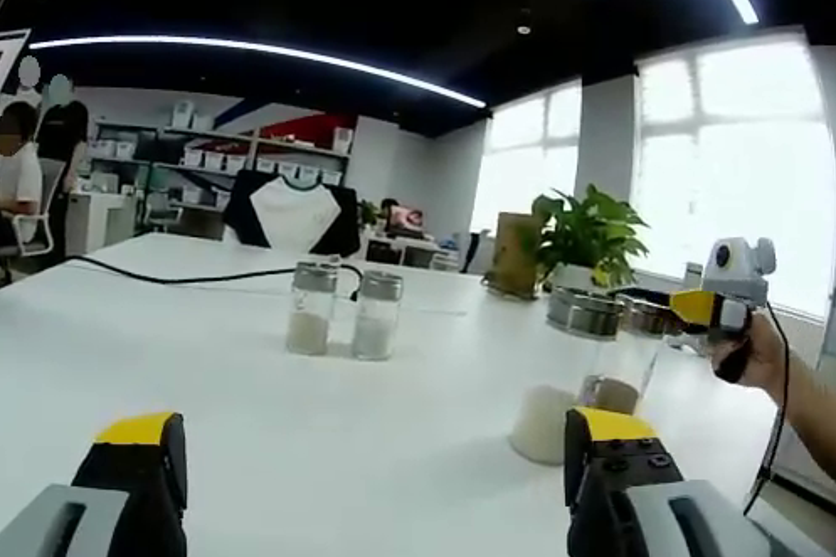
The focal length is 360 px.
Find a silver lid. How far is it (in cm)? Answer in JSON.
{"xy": [312, 276], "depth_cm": 34.0}
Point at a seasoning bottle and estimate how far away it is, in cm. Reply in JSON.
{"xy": [384, 288], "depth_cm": 35.7}
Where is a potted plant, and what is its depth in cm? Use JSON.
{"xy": [586, 243], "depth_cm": 83.4}
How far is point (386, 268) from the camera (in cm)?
115.6
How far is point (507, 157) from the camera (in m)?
3.82
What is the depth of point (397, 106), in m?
5.11
